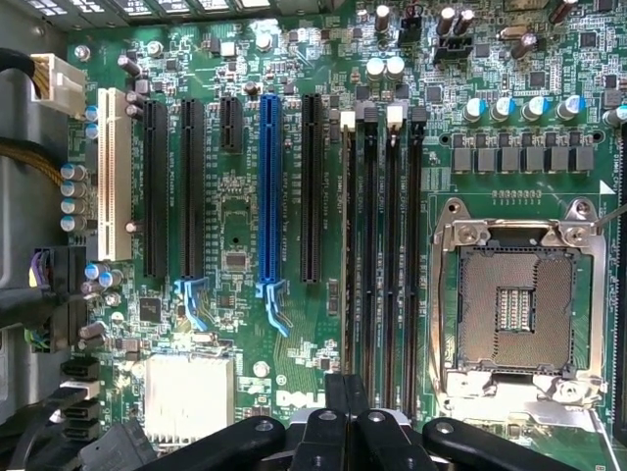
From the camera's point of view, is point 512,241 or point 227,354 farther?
point 227,354

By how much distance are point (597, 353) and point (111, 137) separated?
25.2 centimetres

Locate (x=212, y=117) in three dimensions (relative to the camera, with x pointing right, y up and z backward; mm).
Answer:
(-52, 63, -198)

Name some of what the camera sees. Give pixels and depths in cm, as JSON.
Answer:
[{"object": "open processor socket", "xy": [514, 305], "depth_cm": 17.9}]

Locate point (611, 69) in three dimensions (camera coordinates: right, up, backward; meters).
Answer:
(0.134, 0.077, -0.172)

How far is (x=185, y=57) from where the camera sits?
199 millimetres

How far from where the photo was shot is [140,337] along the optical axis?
0.207 metres

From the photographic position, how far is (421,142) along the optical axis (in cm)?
17.9

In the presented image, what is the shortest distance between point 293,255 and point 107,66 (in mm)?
143

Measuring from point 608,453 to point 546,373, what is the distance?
1.41 inches

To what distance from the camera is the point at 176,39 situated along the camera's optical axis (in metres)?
0.200

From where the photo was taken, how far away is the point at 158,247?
197 millimetres

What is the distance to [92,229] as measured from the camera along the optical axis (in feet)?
0.683

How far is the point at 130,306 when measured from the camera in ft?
0.679

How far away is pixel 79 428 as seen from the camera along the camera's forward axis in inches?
8.04

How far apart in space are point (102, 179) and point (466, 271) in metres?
0.183

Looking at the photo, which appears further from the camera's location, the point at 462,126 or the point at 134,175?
the point at 134,175
